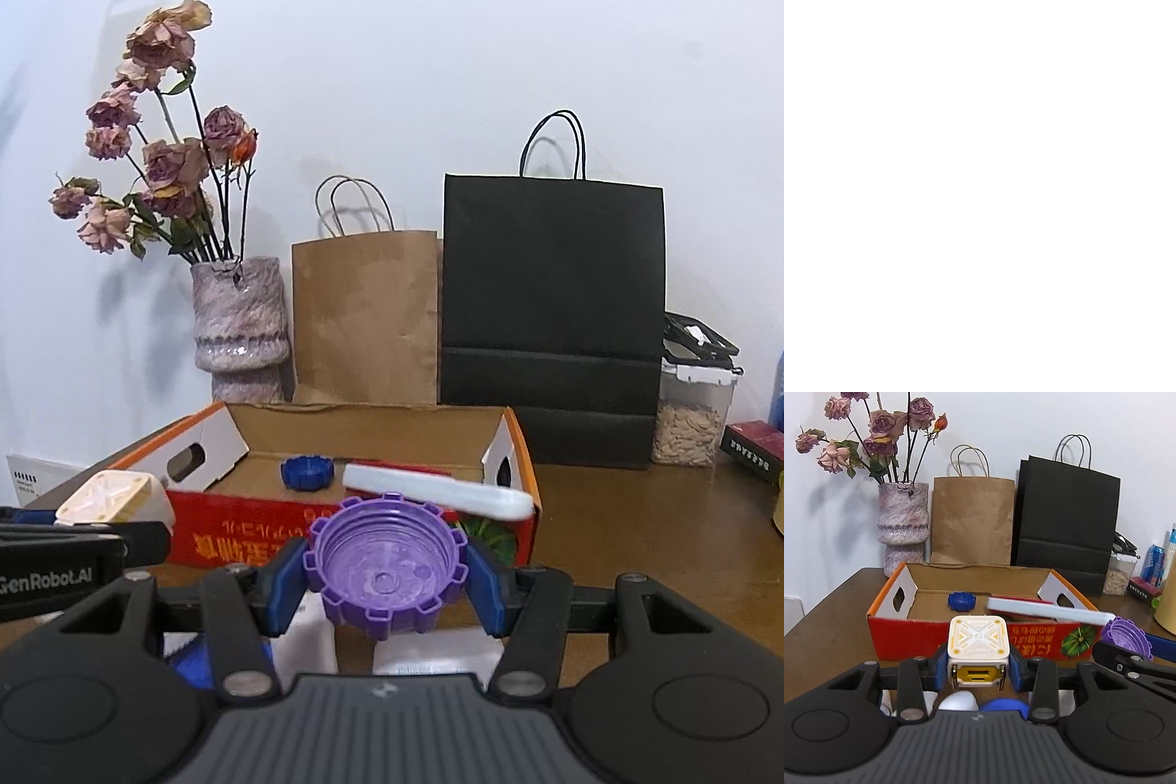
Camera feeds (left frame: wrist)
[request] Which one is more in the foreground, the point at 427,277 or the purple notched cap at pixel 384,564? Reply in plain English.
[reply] The closer one is the purple notched cap at pixel 384,564.
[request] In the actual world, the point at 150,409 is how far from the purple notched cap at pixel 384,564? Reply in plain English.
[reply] roughly 796 millimetres
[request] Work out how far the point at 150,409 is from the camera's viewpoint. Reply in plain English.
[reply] It's about 794 millimetres away.
